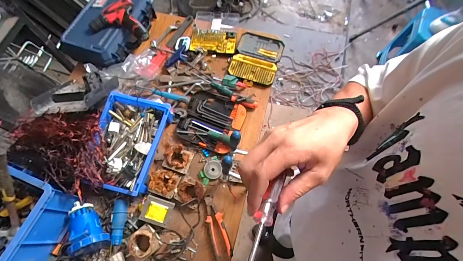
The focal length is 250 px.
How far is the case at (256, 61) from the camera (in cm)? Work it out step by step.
Edge pixels: (265, 34), (250, 81)
Actual span ~ 20.2 cm
Apparent span = sqrt((265 - 250)**2 + (81 - 34)**2) = 49 px
Depth = focal length * actual span / apparent span = 250 * 20.2 / 49 = 103.1 cm
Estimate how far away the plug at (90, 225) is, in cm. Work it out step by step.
Edge pixels: (78, 201), (78, 256)
Actual span ~ 16.1 cm
Apparent span = 256 - 201 = 55 px
Depth = focal length * actual span / apparent span = 250 * 16.1 / 55 = 73.2 cm
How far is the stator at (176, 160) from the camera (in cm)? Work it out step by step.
Edge pixels: (164, 152), (191, 162)
Actual span ~ 9.8 cm
Apparent span = sqrt((191 - 164)**2 + (162 - 152)**2) = 29 px
Depth = focal length * actual span / apparent span = 250 * 9.8 / 29 = 84.5 cm
